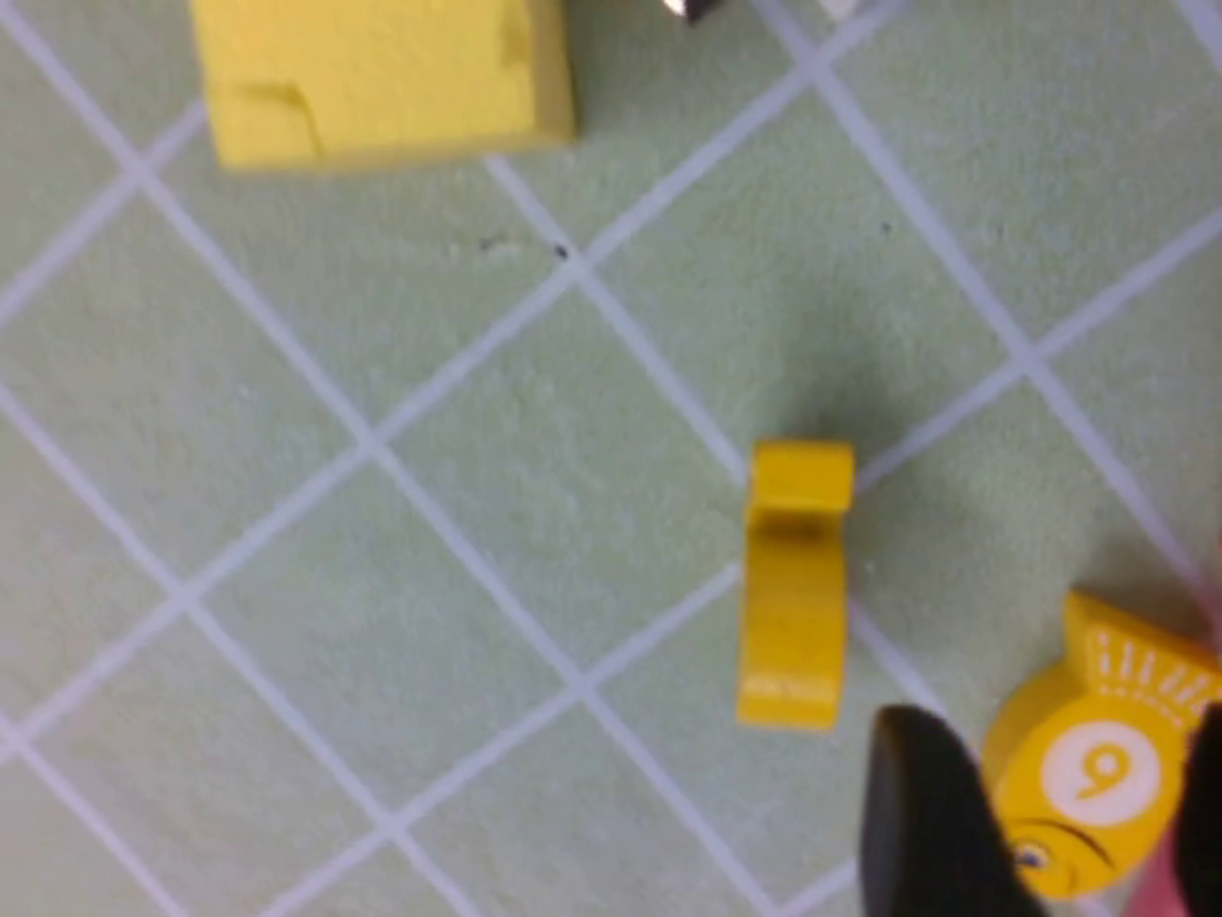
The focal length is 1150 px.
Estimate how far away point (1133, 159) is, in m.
0.14
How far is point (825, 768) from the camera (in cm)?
16.9
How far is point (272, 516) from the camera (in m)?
0.17
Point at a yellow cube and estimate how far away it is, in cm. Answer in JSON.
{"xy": [382, 77], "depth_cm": 11.9}
